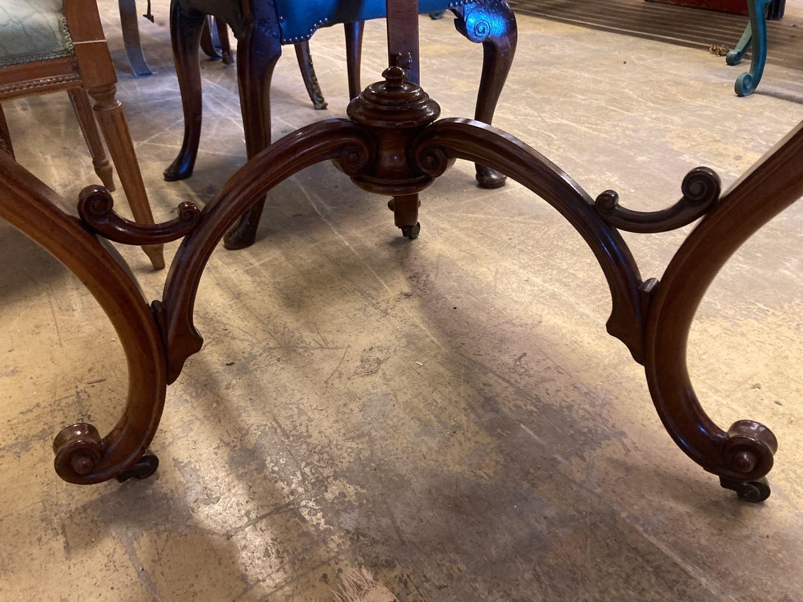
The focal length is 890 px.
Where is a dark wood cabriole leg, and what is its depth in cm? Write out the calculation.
Location: (254, 113)
Edges: (242, 248), (269, 7)
Span in the image = sqrt((269 - 242)^2 + (248 - 7)^2) = 243 px
Actual span ≈ 40.0 cm
Depth = focal length * actual span / span in the image = 890 * 40.0 / 243 = 146.5 cm
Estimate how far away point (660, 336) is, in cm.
103.1
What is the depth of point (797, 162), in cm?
90.8
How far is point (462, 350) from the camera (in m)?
1.31
